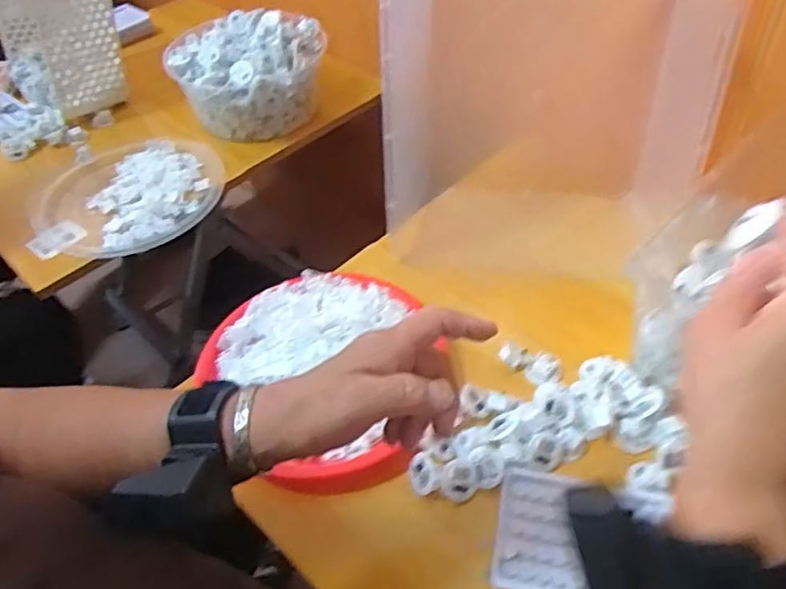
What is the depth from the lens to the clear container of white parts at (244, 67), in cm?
89.7
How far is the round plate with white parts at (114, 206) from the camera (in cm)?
81.0
